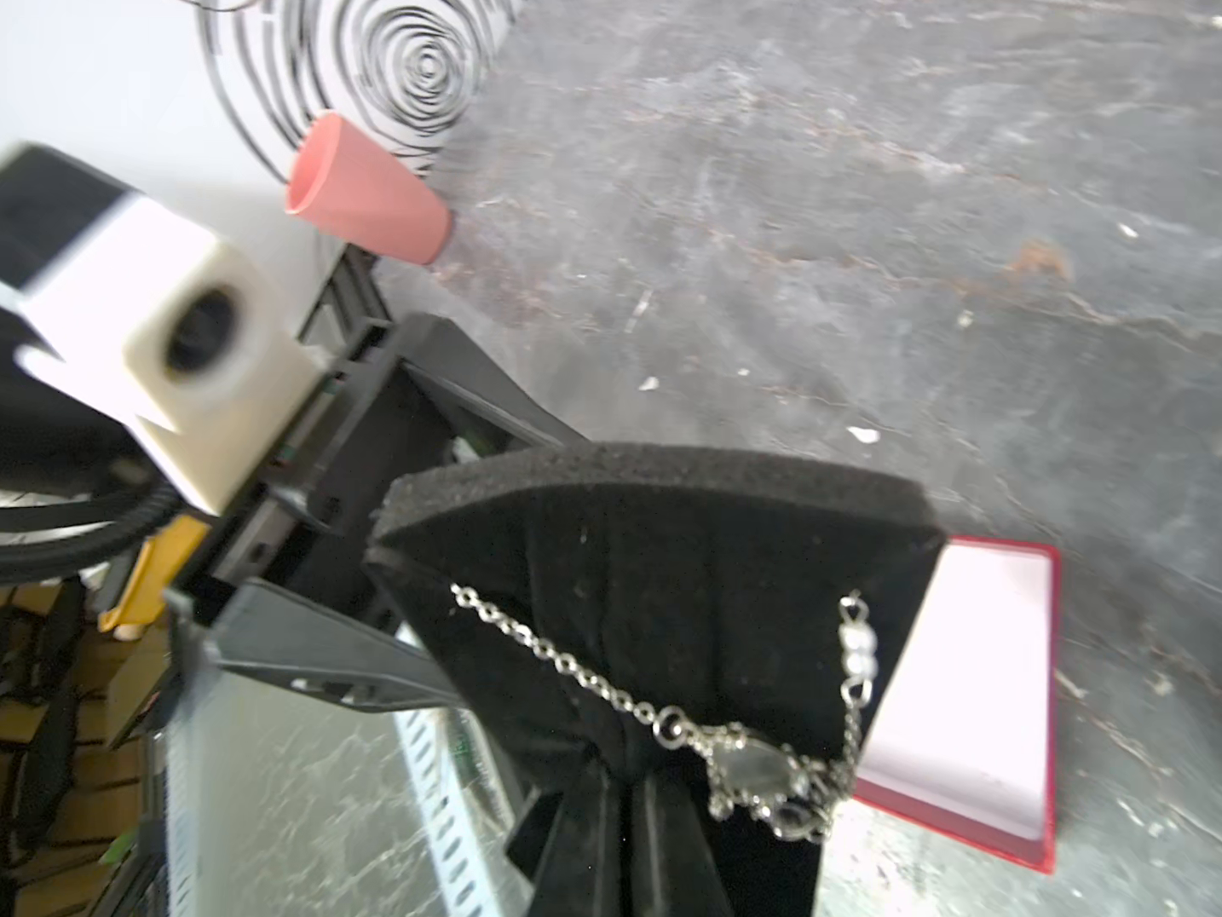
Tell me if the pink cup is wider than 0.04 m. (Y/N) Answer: Y
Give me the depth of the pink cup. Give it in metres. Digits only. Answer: 0.417
